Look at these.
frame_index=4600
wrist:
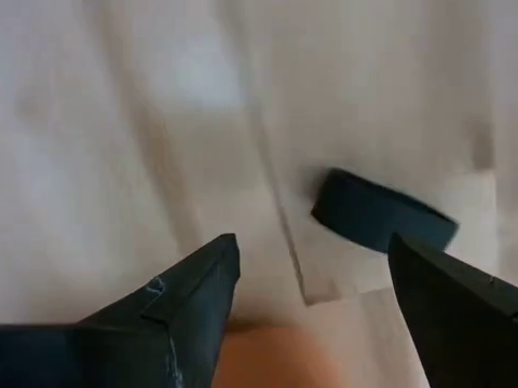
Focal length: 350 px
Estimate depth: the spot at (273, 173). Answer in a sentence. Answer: The spot at (273, 173) lies at roughly 13.8 cm from the camera.
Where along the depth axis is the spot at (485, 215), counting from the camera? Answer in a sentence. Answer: Along the camera's viewing axis, the spot at (485, 215) is 14.0 cm out.
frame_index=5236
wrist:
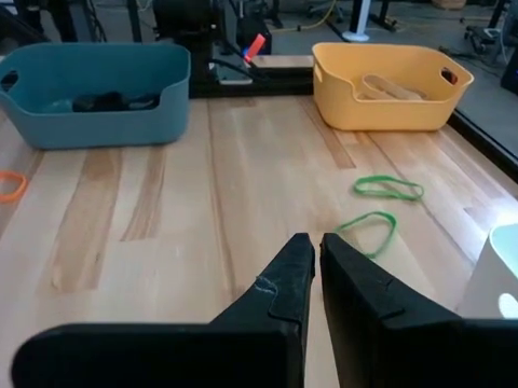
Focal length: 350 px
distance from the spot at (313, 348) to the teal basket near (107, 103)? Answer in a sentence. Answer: distance from the spot at (313, 348) to the teal basket near (107, 103) is roughly 40.5 cm
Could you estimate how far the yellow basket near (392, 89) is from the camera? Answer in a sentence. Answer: In this image, the depth of the yellow basket near (392, 89) is roughly 53.9 cm.
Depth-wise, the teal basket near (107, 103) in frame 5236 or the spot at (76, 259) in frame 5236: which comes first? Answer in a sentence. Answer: Of the teal basket near (107, 103) in frame 5236 and the spot at (76, 259) in frame 5236, the one in front from the camera's view is the spot at (76, 259) in frame 5236.
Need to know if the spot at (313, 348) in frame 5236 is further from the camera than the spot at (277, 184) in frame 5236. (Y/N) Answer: N
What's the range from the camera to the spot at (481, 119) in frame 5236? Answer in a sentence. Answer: The spot at (481, 119) in frame 5236 is at a depth of 231.4 cm.
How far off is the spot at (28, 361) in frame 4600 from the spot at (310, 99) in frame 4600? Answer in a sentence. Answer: The spot at (310, 99) in frame 4600 and the spot at (28, 361) in frame 4600 are 11.2 cm apart.
